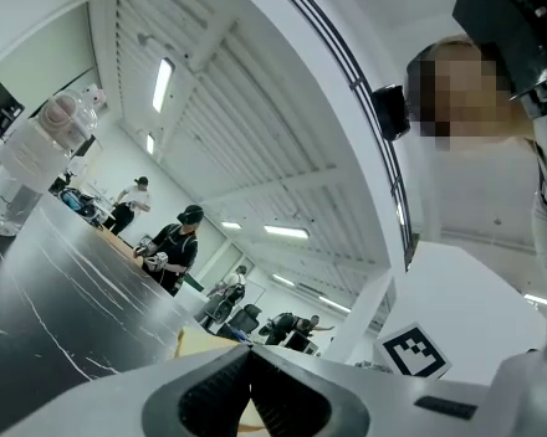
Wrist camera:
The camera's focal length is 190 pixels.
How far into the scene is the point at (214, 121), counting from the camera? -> 281.0 cm.
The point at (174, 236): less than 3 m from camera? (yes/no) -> Yes.
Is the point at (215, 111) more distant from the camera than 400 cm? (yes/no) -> No.
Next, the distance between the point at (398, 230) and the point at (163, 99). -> 380.6 cm.
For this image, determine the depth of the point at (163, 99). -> 236.1 cm.
